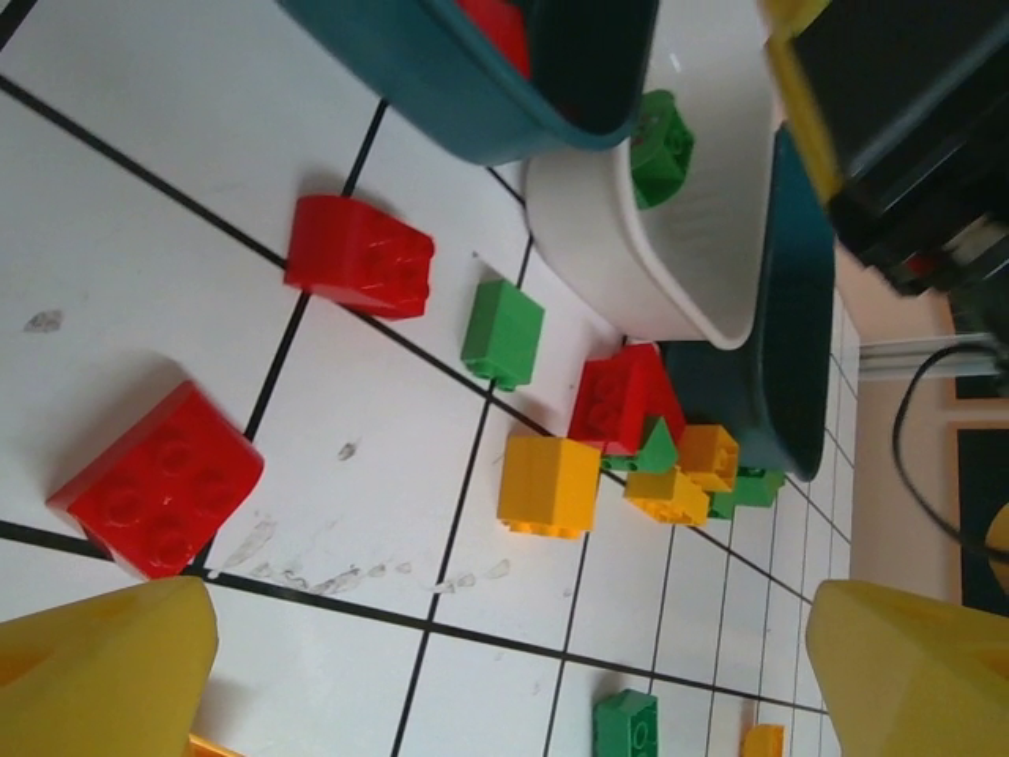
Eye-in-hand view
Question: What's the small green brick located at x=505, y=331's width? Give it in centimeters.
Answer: 3.5

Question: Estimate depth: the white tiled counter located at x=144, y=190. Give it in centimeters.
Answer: 17.7

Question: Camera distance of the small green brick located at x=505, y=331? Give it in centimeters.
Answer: 27.1

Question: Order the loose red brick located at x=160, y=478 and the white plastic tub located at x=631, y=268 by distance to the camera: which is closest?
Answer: loose red brick

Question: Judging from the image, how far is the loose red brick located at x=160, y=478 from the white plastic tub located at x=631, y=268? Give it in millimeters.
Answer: 210

